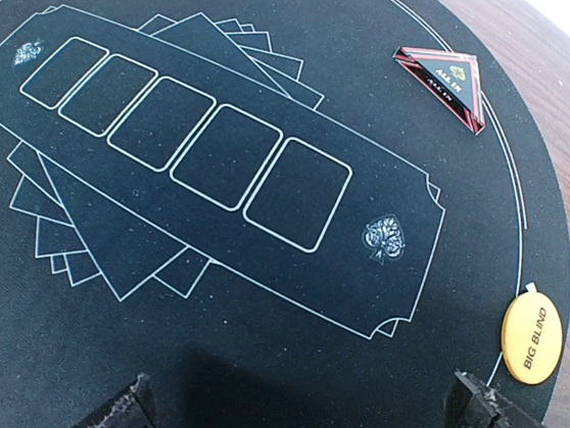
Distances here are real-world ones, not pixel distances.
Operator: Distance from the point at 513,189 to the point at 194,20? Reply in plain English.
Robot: approx 8.3 in
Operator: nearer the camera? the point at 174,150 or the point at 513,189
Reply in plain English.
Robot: The point at 174,150 is closer to the camera.
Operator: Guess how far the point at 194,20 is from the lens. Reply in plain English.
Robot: Maybe 6.9 in.
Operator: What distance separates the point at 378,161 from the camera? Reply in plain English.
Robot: That's 6.3 in.
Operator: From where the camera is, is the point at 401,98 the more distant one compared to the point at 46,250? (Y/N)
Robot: Y
